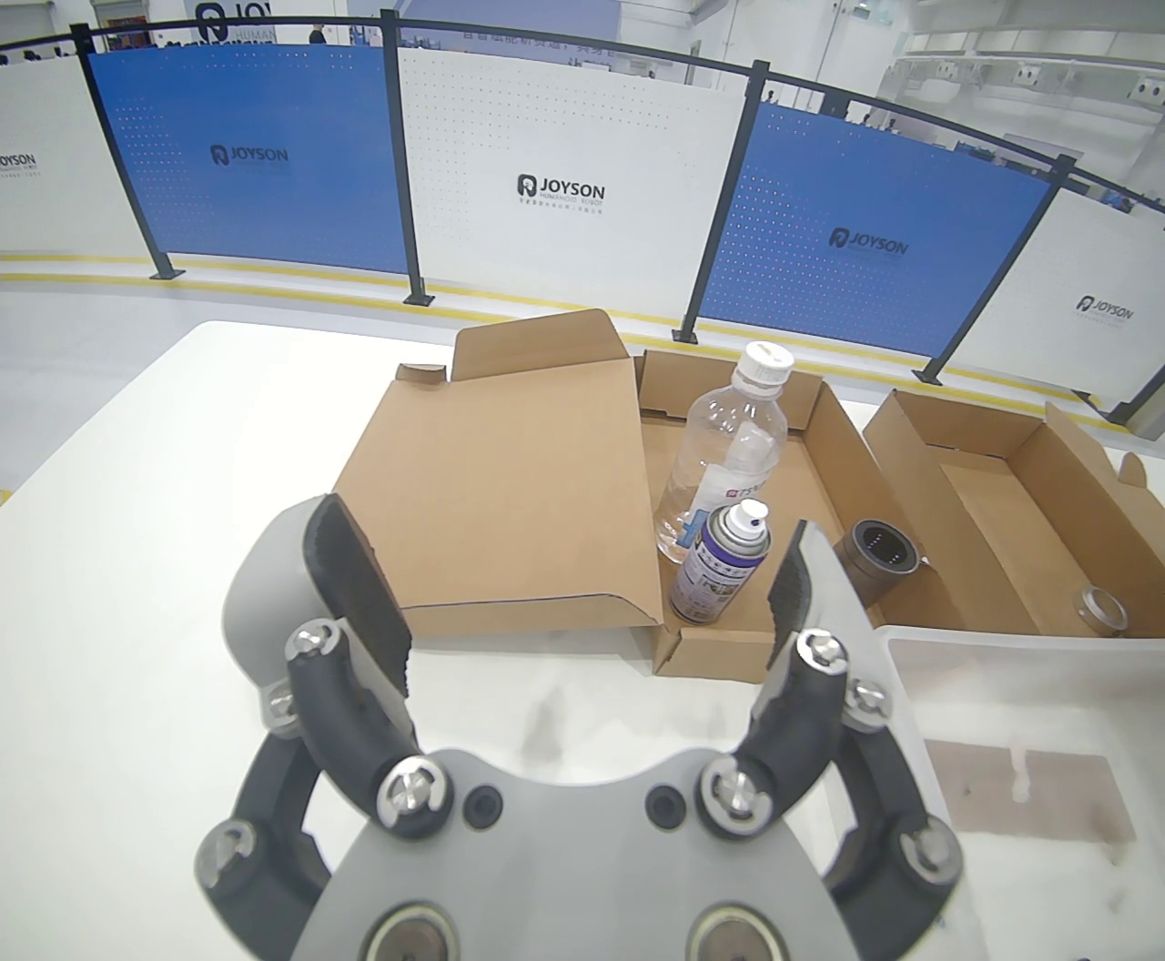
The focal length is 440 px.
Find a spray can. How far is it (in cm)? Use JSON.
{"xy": [730, 549], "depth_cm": 26.7}
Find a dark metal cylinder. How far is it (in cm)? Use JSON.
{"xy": [876, 555], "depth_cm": 32.4}
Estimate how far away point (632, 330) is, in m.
2.287
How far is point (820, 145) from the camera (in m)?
1.726
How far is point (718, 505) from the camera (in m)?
0.301
